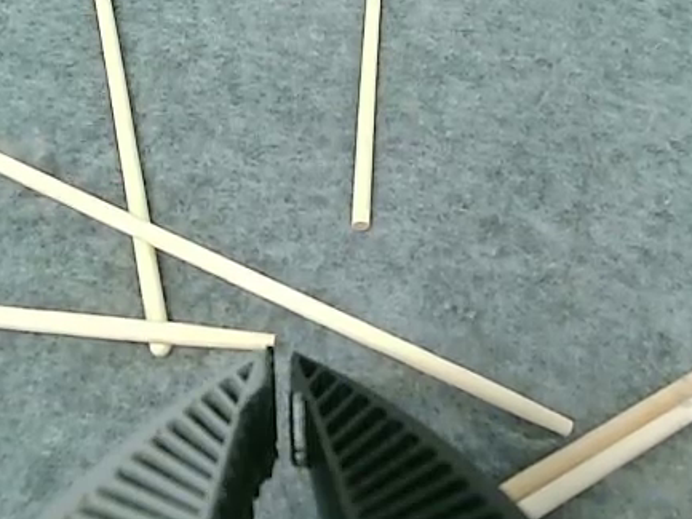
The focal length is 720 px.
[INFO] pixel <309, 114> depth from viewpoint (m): 0.240
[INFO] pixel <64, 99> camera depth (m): 0.230
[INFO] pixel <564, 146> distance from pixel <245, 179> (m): 0.110
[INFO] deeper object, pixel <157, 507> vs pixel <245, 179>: pixel <245, 179>
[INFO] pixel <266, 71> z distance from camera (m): 0.248
